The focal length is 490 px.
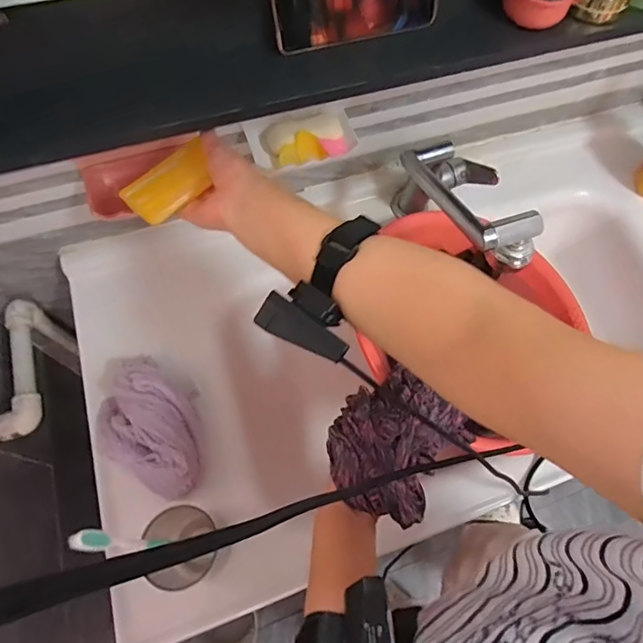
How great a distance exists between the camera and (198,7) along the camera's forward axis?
0.57 meters

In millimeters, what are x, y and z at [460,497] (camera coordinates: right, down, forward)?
(167, 208, 586)

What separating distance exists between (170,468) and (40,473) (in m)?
0.41

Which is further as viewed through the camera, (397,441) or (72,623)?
(72,623)

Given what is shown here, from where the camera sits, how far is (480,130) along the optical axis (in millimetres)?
765

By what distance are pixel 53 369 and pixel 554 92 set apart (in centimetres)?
102.3

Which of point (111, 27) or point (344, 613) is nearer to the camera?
point (344, 613)

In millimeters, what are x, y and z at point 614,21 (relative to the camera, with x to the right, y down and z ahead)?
(330, -338, 519)

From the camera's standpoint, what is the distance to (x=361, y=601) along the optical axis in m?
0.38

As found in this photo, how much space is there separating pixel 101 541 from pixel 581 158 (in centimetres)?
87.9

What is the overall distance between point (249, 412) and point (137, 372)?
0.15 meters

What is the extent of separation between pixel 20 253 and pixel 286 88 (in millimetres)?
433

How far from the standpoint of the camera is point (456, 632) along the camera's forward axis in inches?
13.60

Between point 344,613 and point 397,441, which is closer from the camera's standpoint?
point 344,613

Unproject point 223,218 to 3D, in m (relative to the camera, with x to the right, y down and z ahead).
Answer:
(-0.083, -0.089, 0.424)

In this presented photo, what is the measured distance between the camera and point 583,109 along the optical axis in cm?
78.9

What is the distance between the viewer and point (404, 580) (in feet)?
4.55

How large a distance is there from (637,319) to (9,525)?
1.00 meters

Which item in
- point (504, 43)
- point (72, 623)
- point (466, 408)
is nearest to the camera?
point (466, 408)

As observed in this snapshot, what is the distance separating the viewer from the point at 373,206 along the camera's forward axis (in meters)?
0.77

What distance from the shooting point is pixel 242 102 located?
0.64m

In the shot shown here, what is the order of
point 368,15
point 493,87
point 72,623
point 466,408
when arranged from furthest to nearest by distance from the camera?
point 72,623
point 493,87
point 368,15
point 466,408

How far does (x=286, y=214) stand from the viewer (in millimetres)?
390
